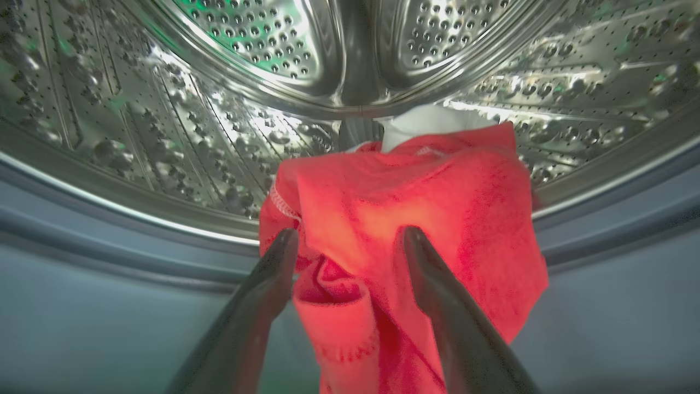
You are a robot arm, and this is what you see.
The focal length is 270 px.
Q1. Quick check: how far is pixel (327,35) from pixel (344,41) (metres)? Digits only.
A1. 0.021

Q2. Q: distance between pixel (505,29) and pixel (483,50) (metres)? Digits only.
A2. 0.029

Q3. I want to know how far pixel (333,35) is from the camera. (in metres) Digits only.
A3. 0.319

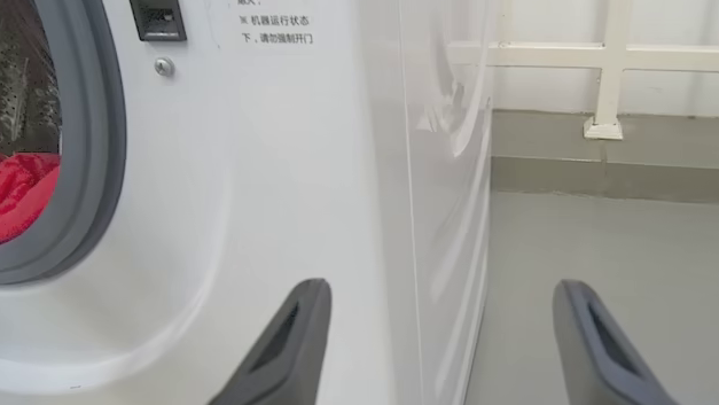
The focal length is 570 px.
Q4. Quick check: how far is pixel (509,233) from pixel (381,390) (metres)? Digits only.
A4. 0.677

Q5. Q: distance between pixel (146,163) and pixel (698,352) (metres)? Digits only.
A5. 0.673

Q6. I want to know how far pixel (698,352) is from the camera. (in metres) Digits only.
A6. 0.659

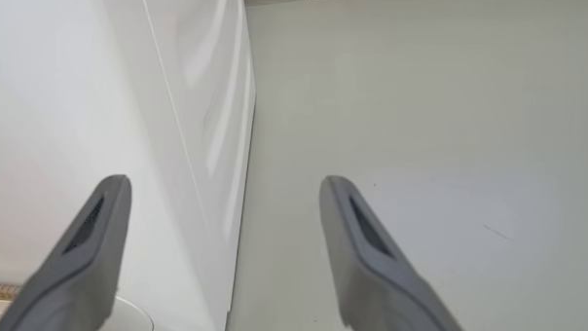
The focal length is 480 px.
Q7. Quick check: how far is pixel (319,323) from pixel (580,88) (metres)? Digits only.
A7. 0.531

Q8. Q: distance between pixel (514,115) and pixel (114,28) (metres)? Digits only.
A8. 0.634

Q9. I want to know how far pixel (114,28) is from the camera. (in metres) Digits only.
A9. 0.221

